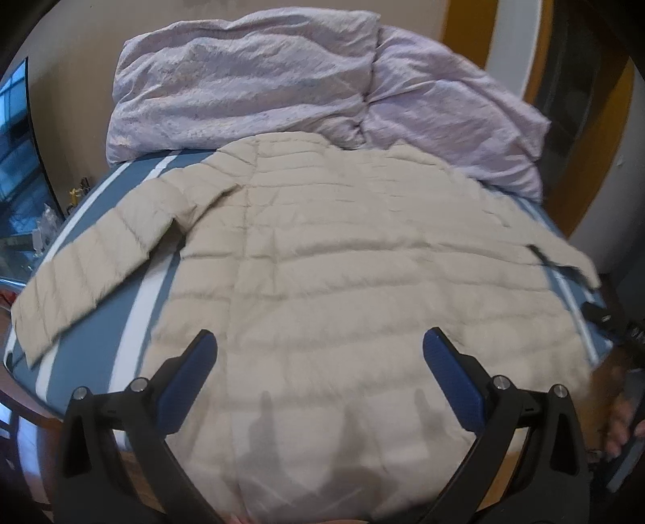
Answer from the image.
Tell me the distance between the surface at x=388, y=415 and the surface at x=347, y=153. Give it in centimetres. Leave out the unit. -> 42.0
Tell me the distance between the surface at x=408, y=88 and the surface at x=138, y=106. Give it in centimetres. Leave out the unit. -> 59.8
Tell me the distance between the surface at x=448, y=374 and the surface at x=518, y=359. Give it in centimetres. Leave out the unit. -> 19.7
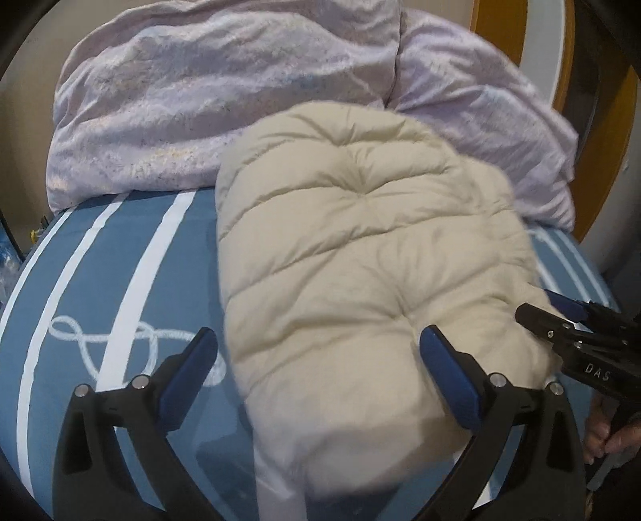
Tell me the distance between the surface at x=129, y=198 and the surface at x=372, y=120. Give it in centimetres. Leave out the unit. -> 35.2
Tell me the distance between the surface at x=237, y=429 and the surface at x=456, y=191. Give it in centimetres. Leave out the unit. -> 23.3
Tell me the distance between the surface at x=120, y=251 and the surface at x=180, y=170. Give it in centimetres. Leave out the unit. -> 13.1
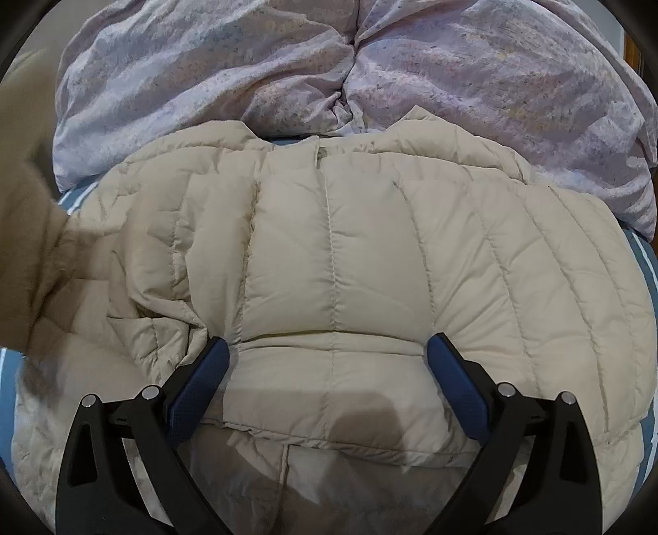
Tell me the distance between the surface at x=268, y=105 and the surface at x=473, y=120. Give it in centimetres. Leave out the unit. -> 21.0
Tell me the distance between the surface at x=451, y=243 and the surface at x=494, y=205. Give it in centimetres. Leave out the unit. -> 5.9
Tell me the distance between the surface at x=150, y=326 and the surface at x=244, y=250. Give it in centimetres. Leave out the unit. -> 6.3
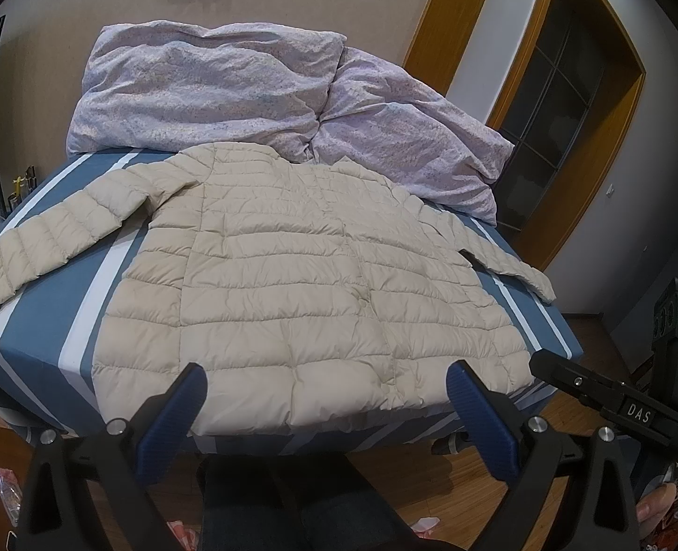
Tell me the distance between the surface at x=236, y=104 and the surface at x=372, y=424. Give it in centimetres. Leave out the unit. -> 64.3
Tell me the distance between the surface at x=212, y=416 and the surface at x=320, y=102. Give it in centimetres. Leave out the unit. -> 68.5
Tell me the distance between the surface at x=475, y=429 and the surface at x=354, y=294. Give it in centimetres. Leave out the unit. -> 24.3
